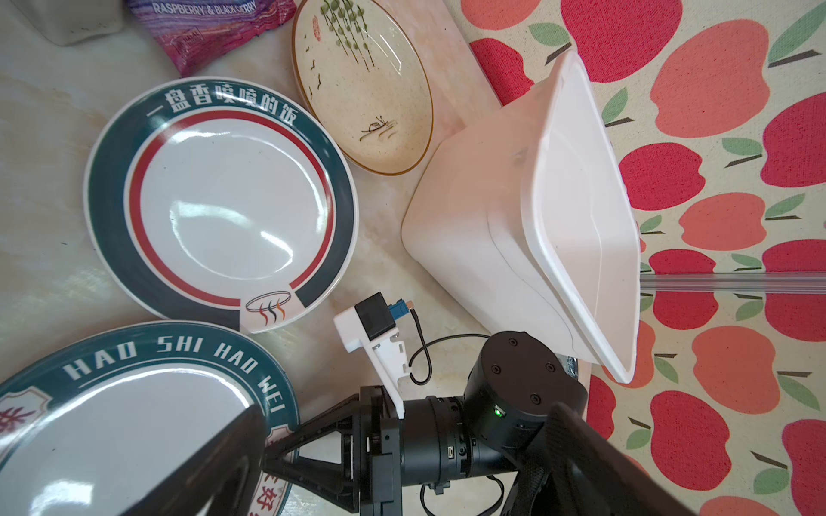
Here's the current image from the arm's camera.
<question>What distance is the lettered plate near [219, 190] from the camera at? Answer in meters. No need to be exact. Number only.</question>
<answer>0.23</answer>
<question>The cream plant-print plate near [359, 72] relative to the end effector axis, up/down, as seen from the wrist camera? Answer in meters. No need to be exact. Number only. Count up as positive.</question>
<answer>0.11</answer>
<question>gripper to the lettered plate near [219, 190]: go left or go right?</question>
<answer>left</answer>
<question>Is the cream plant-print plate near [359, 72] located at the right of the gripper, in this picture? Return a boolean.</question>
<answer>False</answer>
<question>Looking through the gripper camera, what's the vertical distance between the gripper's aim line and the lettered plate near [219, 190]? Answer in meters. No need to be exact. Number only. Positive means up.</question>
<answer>0.03</answer>
